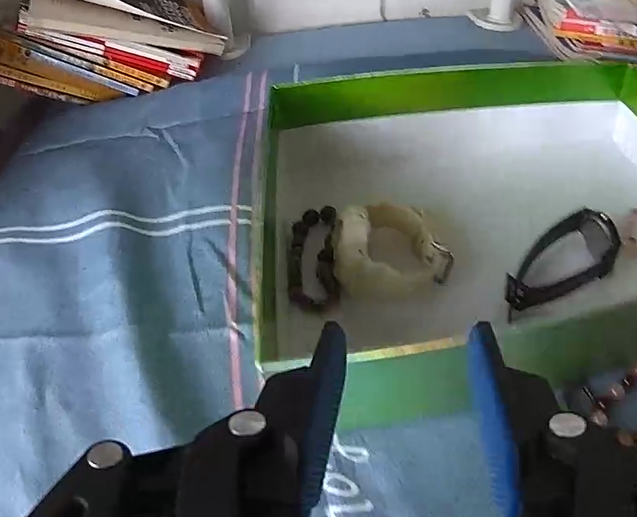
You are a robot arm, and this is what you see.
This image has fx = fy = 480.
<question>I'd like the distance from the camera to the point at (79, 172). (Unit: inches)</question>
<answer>15.4 inches</answer>
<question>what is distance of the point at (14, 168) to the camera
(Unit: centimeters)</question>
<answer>42.2 centimeters</answer>
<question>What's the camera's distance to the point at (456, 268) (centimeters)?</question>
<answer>27.3 centimeters</answer>
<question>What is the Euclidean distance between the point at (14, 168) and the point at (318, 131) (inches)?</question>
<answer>13.3 inches</answer>
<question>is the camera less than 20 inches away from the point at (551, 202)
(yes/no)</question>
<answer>yes</answer>
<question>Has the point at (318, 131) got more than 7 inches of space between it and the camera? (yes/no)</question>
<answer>yes</answer>
